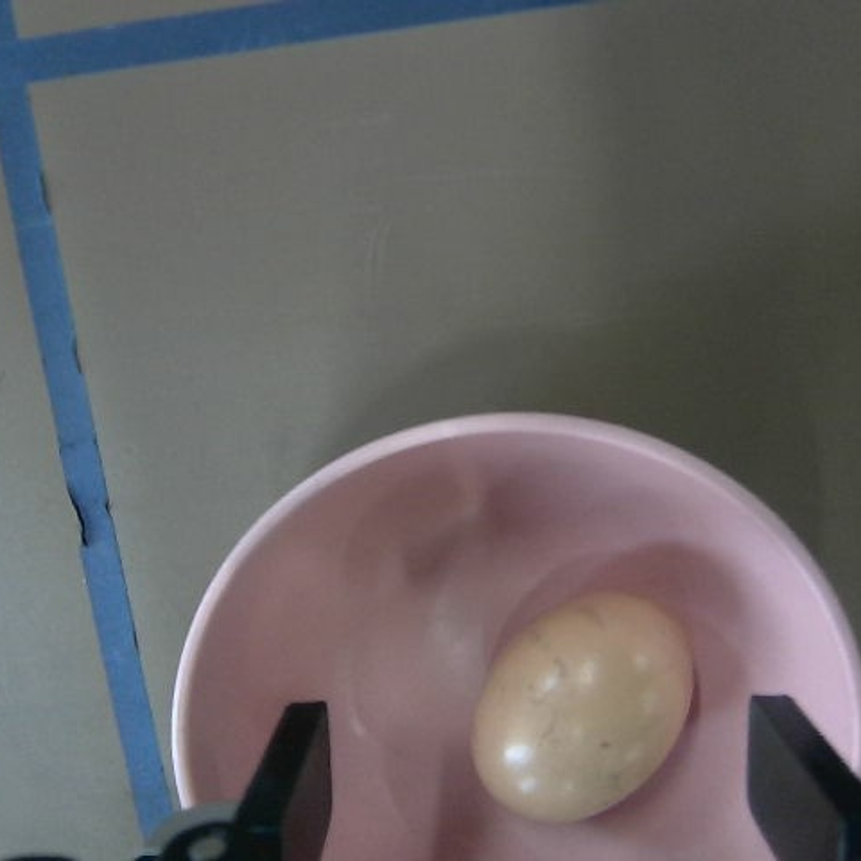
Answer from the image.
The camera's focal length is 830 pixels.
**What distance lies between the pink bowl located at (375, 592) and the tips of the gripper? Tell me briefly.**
5 centimeters.

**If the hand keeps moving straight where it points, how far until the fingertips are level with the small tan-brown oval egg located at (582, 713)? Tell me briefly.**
The small tan-brown oval egg located at (582, 713): 2 centimeters.

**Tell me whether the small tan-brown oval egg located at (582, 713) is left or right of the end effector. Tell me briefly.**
Right, that's it.

